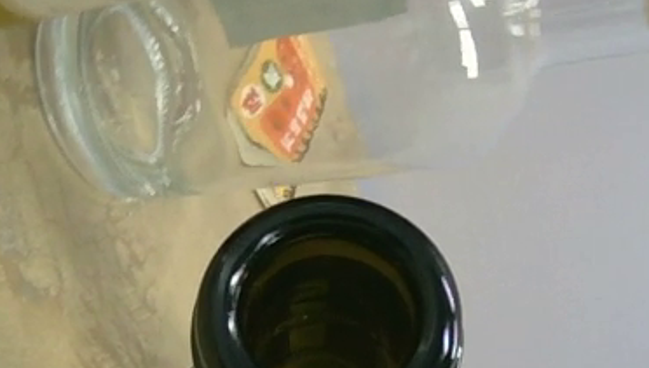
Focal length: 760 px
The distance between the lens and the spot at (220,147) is 35.2 centimetres.
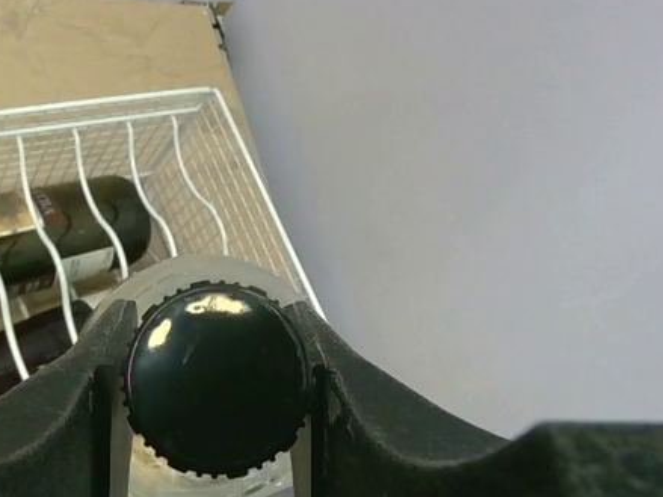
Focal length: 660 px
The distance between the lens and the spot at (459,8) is 52.9 centimetres.
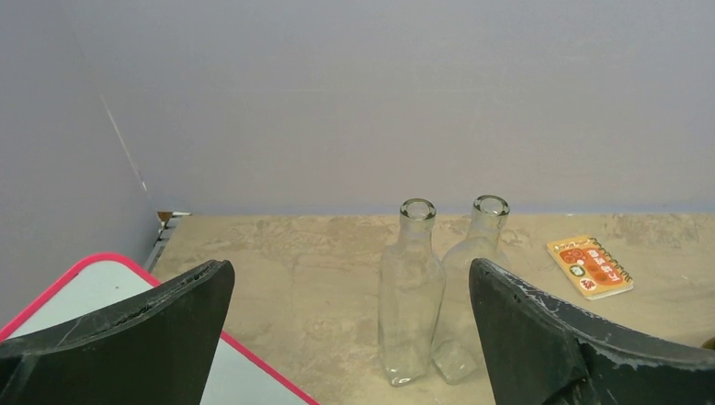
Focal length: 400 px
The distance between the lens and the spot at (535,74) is 53.8 centimetres.
